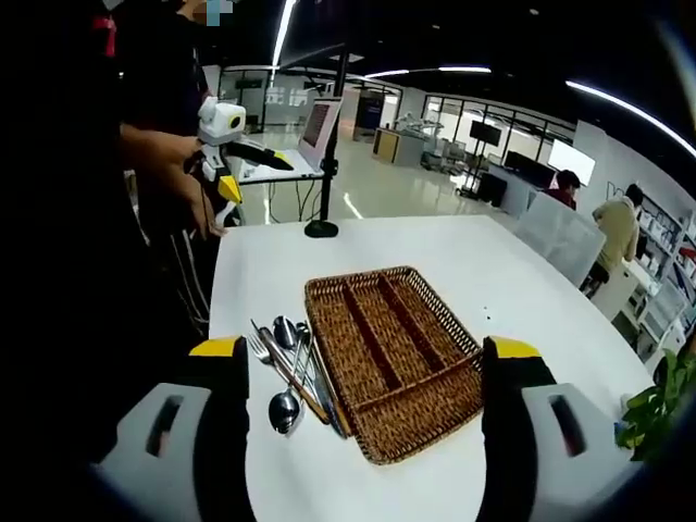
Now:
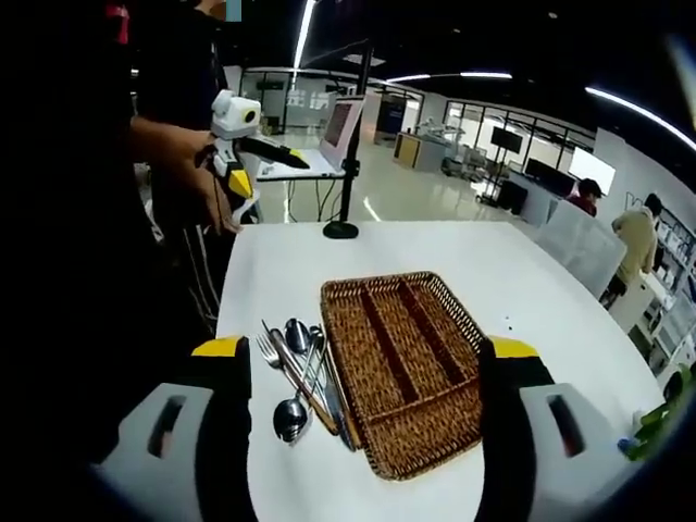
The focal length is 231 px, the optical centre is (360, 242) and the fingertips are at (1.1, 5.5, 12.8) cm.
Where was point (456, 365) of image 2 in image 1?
[435, 354]
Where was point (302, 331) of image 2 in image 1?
[289, 327]
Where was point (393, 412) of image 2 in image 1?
[378, 399]
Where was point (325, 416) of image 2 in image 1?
[315, 406]
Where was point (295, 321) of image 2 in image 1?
[282, 318]
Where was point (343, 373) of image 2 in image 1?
[329, 365]
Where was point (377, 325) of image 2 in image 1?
[359, 319]
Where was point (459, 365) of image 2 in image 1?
[438, 354]
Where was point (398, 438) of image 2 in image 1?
[385, 425]
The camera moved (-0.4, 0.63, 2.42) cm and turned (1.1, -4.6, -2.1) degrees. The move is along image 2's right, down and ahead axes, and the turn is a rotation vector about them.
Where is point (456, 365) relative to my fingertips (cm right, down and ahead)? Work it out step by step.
Same point in image 1: (435, 354)
Lens distortion: too large to triangulate
Estimated depth ≈ 30.2 cm
Right of the camera ≈ 15.1 cm
Down from the camera ≈ 19.4 cm
Offset = (right, down, depth) − fingertips = (15.1, 19.4, 30.2) − (1.1, 5.5, 12.8) = (14.0, 13.9, 17.4) cm
Would the fingertips close on that exact spot? no
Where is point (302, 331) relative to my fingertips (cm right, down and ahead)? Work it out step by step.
Same point in image 1: (289, 327)
Lens distortion: small
Without the rotation = (289, 327) rotated by (-1.1, 4.6, 2.1) degrees = (305, 328)
Disparity in x = 305 − 302 = 3 px, too small to triangulate
Estimated depth ≈ 34.7 cm
Right of the camera ≈ -9.3 cm
Down from the camera ≈ 14.4 cm
Offset = (right, down, depth) − fingertips = (-9.3, 14.4, 34.7) − (1.1, 5.5, 12.8) = (-10.4, 8.9, 21.9) cm
Would the fingertips close on that exact spot? no
